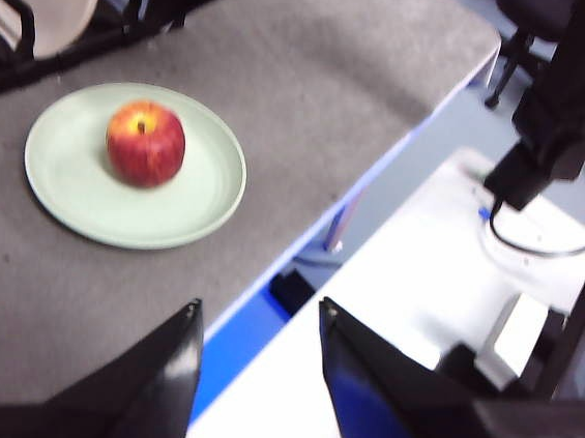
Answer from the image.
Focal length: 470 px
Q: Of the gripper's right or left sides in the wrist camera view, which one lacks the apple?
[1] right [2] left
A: [1] right
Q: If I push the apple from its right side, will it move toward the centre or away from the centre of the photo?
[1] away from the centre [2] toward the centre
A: [1] away from the centre
